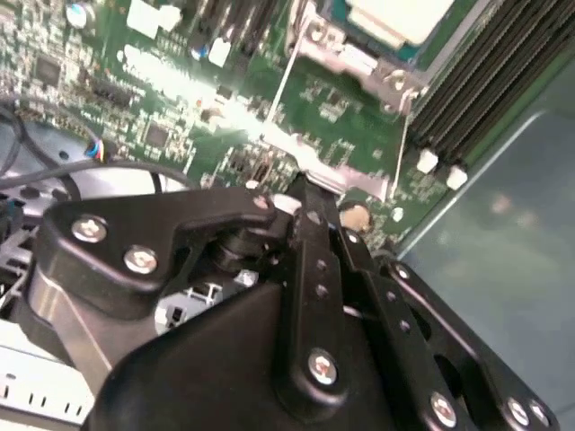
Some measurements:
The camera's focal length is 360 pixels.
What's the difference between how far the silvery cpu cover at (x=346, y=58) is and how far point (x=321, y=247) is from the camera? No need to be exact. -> around 6 cm
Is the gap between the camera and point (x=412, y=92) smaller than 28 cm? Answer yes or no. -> yes
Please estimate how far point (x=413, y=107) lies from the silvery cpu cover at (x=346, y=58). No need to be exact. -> around 5 cm
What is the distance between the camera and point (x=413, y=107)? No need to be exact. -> around 18 cm
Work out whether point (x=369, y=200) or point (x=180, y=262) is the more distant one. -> point (x=369, y=200)
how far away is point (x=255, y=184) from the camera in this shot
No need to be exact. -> around 20 cm
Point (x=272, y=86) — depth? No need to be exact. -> around 18 cm
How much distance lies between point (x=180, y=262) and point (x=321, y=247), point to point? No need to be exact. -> around 4 cm
